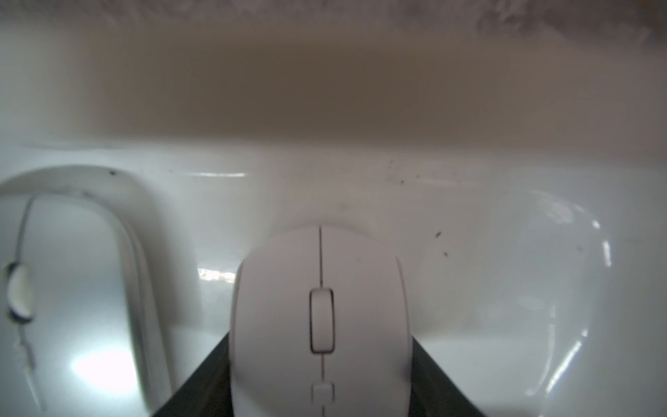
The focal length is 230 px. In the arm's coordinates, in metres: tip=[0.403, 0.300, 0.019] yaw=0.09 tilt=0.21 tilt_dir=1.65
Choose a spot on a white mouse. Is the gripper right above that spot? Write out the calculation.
White mouse: at (321, 317)
Going straight down, the gripper lands at: (321, 338)
Gap right in the picture ≈ -0.001 m
Gap up in the picture ≈ 0.025 m
Picture right, in the arm's axes = (cos(yaw), sin(yaw)) = (cos(0.09), sin(0.09)) = (0.996, 0.090)
Picture up, in the arm's axes = (-sin(yaw), cos(yaw)) = (-0.090, 0.996)
Move = gap right × picture right + gap up × picture up = -0.001 × (0.996, 0.090) + 0.025 × (-0.090, 0.996) = (-0.003, 0.025) m
Goal = tip + move = (0.403, 0.300) + (-0.003, 0.025) = (0.400, 0.325) m
Length of the move = √((-0.003)² + 0.025²) = 0.025 m
Lined up (within 0.02 m)? 0.025 ≥ 0.02, so no
